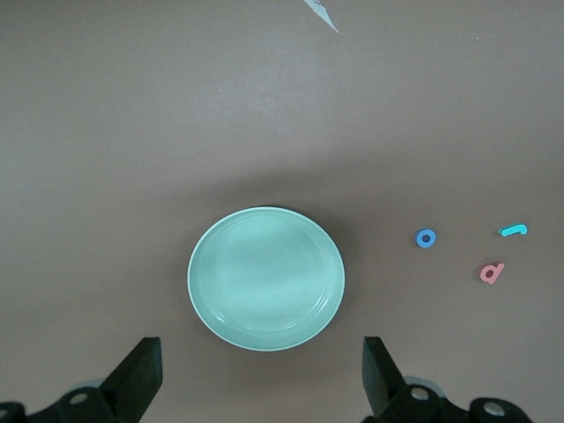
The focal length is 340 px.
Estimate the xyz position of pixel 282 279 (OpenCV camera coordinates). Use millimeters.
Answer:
(-3, 85, 451)

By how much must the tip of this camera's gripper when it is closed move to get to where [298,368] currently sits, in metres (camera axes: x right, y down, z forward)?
(0.030, 0.160, 0.328)

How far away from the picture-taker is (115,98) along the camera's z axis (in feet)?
1.305

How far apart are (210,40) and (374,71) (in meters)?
0.193

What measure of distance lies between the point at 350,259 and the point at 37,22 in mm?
459

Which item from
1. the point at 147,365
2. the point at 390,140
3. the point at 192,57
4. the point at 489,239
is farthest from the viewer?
the point at 489,239

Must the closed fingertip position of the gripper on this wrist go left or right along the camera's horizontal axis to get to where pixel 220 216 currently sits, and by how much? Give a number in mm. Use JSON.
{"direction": "left", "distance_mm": 71}

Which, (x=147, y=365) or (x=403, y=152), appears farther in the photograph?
(x=403, y=152)

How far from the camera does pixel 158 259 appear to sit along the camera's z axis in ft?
1.467

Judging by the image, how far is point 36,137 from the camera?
40.6 cm

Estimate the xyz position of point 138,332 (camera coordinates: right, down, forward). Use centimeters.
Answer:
(-20.3, 16.3, 47.2)

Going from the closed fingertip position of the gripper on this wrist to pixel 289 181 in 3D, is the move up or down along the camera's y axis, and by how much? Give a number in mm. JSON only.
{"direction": "up", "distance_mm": 105}

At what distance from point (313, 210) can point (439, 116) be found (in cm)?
19.0

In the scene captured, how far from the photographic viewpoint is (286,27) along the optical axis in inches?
15.14

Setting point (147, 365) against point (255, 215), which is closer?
point (147, 365)

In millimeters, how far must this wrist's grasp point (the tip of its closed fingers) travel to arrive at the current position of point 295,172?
285

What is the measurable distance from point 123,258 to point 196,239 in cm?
10.0

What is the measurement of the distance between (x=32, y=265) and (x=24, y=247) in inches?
1.03

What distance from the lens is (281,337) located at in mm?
461

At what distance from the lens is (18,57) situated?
1.262ft

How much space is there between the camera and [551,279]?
0.468m

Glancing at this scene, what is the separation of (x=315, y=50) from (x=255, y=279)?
0.952 feet

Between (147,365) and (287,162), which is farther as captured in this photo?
(287,162)

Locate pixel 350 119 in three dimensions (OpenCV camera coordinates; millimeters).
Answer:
(79, -115, 410)

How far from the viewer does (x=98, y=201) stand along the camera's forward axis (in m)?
0.427

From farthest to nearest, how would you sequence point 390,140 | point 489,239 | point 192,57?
point 489,239
point 390,140
point 192,57

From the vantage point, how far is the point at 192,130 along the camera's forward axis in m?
0.409
